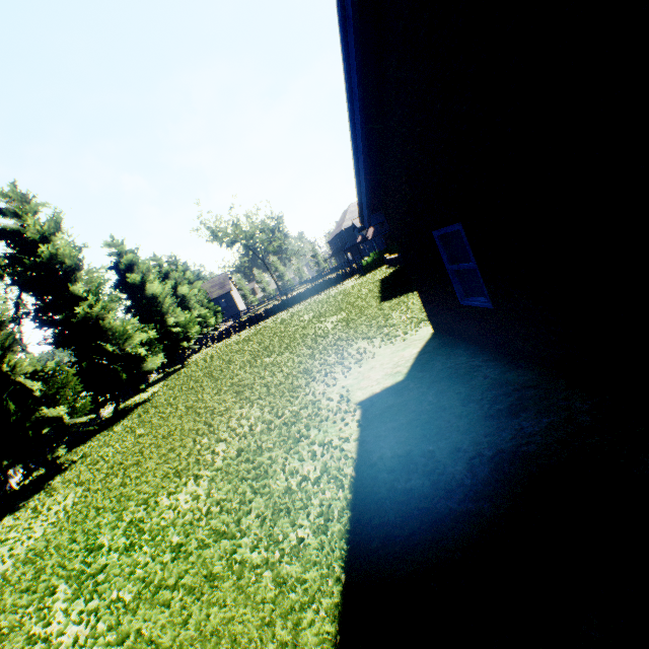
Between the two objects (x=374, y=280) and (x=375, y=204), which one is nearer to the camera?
(x=375, y=204)

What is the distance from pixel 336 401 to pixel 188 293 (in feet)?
122

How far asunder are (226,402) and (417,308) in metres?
7.23

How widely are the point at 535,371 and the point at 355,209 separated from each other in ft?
217

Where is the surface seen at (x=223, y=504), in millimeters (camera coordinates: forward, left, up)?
(5246, 1631, -2910)

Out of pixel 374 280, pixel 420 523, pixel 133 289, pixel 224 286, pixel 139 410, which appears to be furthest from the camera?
pixel 224 286

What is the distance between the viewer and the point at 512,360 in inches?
226

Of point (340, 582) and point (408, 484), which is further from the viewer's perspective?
point (408, 484)

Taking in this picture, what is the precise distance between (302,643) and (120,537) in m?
4.79

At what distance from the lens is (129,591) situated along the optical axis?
4375 millimetres

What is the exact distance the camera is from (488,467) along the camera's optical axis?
3.66 meters

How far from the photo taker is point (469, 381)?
5.51 meters

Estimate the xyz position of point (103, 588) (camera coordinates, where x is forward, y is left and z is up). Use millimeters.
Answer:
(4602, 3128, -3746)

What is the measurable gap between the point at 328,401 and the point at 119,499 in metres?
5.23

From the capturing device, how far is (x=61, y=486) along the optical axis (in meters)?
10.5

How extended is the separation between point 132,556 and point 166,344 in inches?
962

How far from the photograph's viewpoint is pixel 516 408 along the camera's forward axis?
4.37 meters

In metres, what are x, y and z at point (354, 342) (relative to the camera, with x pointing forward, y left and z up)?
(10.97, -1.01, -0.60)

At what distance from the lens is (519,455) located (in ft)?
11.7

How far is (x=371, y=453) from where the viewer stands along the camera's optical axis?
191 inches

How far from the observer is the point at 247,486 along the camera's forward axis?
5418 mm

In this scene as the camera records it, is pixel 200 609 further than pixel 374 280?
No

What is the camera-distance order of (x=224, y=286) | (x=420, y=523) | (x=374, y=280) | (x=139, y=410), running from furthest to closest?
(x=224, y=286) > (x=374, y=280) > (x=139, y=410) > (x=420, y=523)
